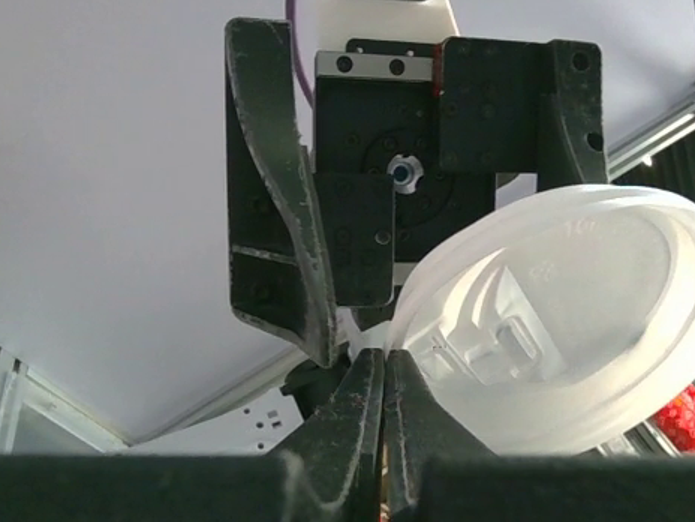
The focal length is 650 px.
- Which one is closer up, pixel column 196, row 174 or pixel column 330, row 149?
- Should be pixel column 330, row 149.
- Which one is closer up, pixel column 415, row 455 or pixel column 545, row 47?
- Should be pixel column 415, row 455.
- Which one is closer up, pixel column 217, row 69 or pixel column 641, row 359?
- Should be pixel column 641, row 359.
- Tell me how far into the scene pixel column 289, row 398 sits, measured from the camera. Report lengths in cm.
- 60.0 centimetres or so.
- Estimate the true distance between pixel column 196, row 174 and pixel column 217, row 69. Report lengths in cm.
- That's roughly 12.3 centimetres.
